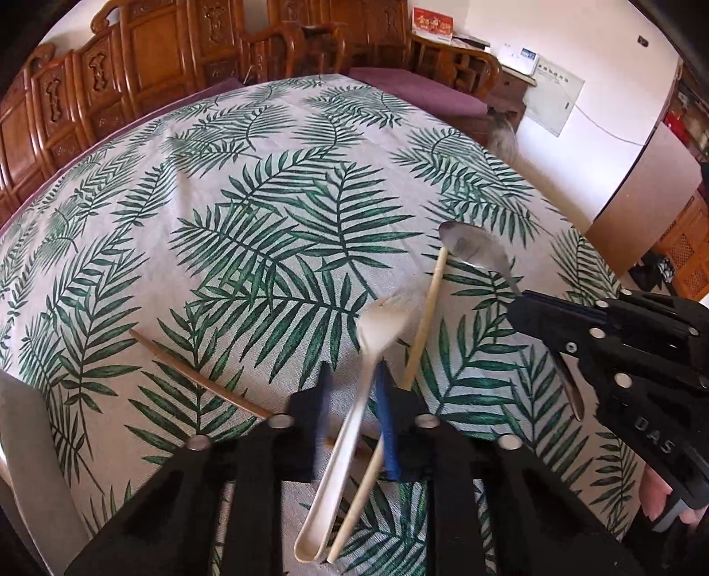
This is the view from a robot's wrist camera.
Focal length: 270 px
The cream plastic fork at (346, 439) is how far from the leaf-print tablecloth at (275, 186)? 18.9 cm
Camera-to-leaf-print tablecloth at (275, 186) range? 20.1 cm
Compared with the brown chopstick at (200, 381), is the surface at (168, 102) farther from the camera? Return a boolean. True
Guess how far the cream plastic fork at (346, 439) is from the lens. 10.6 cm
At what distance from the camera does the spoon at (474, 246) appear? 12.9 cm
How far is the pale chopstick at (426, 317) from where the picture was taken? 15.3 cm
